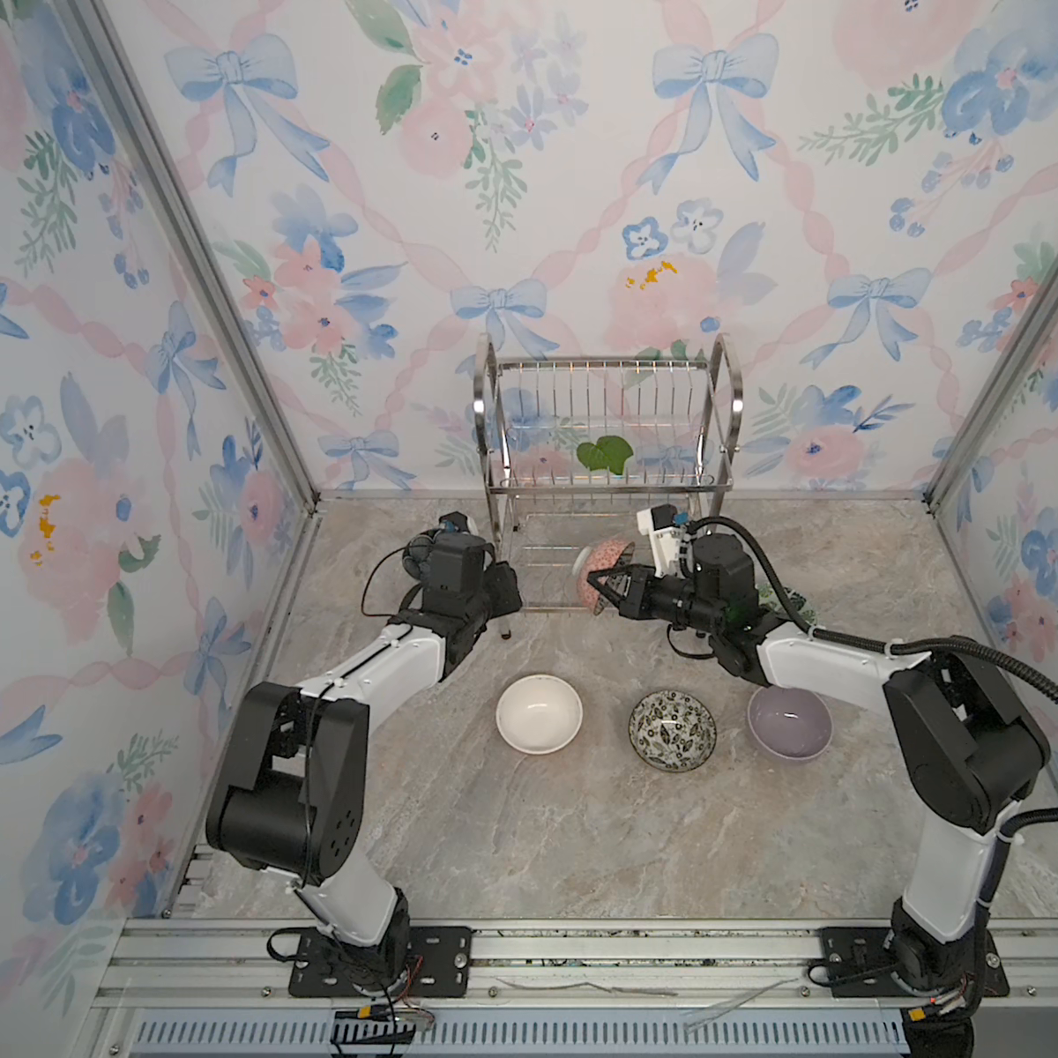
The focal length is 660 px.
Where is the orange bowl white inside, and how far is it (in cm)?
(540, 713), 93.1 cm
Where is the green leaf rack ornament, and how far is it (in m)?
(609, 450), 0.903 m
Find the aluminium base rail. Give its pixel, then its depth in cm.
(137, 964), 76.9 cm
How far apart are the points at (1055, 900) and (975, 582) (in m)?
0.541
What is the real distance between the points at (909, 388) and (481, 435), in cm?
73.3
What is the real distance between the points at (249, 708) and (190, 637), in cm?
52.5
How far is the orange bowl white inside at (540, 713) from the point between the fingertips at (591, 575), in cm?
21.4
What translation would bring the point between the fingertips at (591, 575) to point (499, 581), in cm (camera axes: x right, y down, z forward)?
-11.9, 0.7, -3.3
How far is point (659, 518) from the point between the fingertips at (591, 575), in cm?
12.6
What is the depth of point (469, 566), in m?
0.742
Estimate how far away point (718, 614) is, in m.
0.747
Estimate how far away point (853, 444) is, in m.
1.190
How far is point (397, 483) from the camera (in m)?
1.256
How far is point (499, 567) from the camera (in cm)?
84.7
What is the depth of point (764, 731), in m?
0.919
